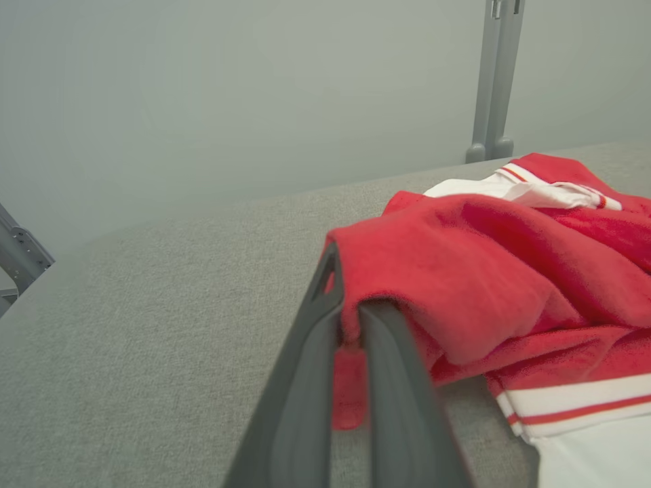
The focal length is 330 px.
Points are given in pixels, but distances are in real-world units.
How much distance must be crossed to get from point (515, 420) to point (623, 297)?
3.10 inches

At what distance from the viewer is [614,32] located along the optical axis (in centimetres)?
54.4

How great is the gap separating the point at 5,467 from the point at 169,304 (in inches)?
4.98

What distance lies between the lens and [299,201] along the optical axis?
1.179 ft

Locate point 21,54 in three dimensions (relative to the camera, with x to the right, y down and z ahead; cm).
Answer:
(-47.7, -29.7, 50.0)

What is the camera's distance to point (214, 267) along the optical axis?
0.933 ft

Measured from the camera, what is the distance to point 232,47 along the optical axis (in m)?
0.521

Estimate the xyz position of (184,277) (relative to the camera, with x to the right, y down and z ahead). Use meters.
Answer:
(-0.118, 0.028, 0.281)

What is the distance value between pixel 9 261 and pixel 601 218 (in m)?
0.987

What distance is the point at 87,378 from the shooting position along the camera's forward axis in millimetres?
221

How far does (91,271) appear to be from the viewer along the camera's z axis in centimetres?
32.4

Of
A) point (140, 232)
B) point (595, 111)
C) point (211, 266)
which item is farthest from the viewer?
point (595, 111)

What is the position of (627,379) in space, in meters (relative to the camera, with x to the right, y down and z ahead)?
(0.150, 0.068, 0.155)

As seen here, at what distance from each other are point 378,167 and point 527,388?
0.569 m

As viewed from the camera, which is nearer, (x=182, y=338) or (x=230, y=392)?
(x=230, y=392)

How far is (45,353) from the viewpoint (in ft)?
0.817

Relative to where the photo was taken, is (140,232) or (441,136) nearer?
(140,232)

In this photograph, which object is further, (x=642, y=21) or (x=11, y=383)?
(x=642, y=21)

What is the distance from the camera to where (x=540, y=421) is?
14.6 centimetres

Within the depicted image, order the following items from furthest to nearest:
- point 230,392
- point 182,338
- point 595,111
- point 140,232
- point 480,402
point 595,111 → point 140,232 → point 182,338 → point 230,392 → point 480,402

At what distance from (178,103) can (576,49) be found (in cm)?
72.2

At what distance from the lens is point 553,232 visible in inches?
5.74

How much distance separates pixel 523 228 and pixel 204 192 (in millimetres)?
639
